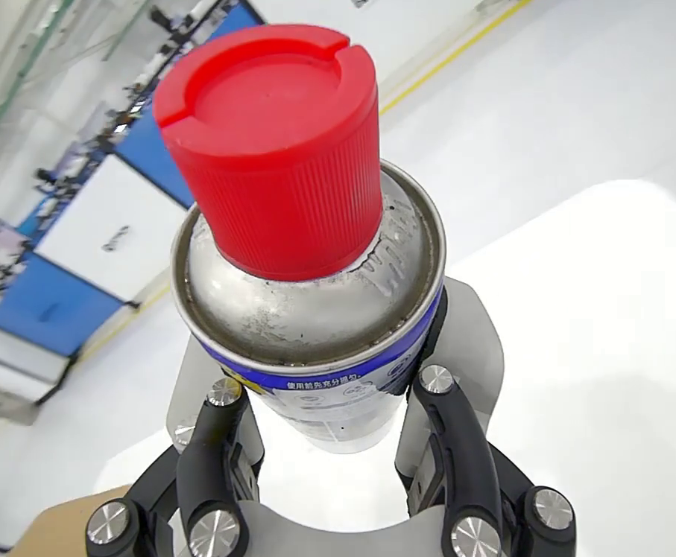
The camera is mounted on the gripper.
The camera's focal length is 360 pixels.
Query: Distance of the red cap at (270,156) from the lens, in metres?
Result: 0.05 m
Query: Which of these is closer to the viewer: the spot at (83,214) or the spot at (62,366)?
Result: the spot at (83,214)
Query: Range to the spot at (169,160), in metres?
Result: 2.76 m
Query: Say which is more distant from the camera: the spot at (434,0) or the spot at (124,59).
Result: the spot at (124,59)
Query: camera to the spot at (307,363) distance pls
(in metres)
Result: 0.07 m
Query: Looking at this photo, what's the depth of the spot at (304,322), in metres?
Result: 0.07 m
